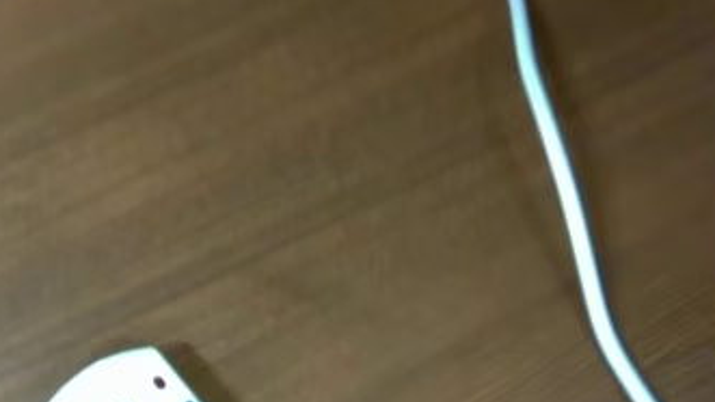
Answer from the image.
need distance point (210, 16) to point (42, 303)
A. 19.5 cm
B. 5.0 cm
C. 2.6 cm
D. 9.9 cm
A. 19.5 cm
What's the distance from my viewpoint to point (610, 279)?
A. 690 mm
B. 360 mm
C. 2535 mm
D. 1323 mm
B. 360 mm
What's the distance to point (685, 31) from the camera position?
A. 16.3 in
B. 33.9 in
A. 16.3 in
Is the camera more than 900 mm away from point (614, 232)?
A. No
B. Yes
A. No
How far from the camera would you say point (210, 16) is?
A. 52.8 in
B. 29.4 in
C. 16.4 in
C. 16.4 in
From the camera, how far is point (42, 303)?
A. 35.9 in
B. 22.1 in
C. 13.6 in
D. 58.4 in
C. 13.6 in
